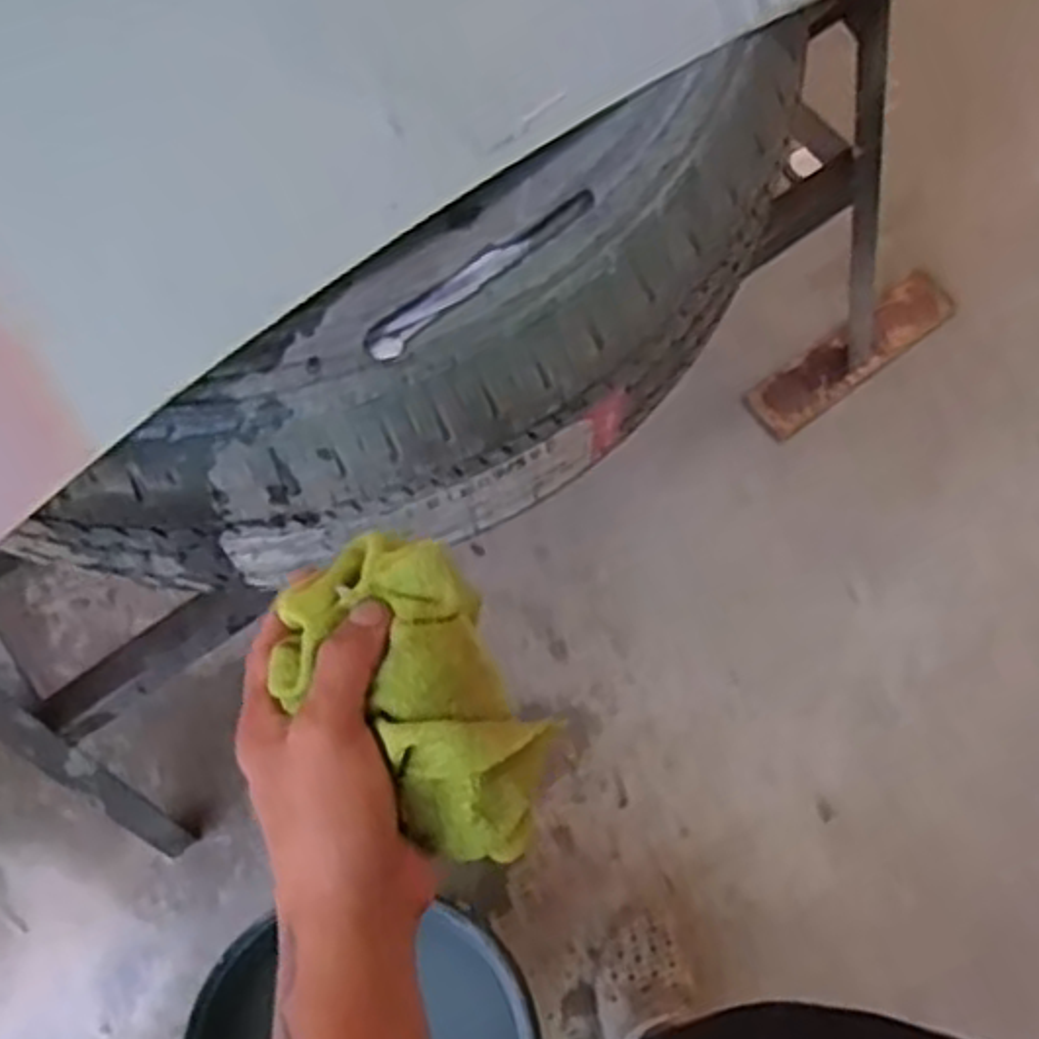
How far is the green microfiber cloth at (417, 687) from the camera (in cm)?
43.7
